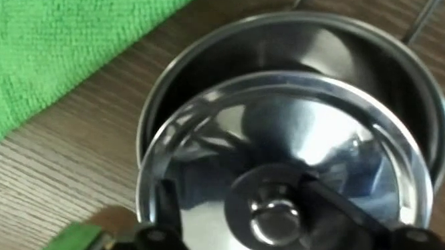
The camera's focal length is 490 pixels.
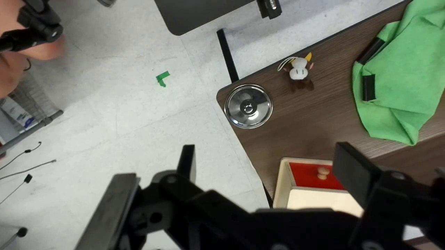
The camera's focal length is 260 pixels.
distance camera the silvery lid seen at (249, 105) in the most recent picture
52.7 centimeters or so.
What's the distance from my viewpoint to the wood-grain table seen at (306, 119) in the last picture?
I'd estimate 52.5 centimeters.
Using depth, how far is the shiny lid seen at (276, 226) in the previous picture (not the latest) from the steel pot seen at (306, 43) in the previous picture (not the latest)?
Estimated: 6.3 centimeters.
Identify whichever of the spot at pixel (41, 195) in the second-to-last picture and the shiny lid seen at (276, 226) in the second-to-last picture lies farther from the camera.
The spot at pixel (41, 195) in the second-to-last picture is the more distant one.
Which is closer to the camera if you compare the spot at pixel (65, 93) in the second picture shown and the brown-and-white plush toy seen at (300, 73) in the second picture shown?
That would be the brown-and-white plush toy seen at (300, 73) in the second picture shown.
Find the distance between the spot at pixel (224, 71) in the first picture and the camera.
Roughly 17.9 centimeters.
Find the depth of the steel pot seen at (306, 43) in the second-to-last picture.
The steel pot seen at (306, 43) in the second-to-last picture sits about 17.3 centimeters away.
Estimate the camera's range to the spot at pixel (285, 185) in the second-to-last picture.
About 16.8 centimeters from the camera.
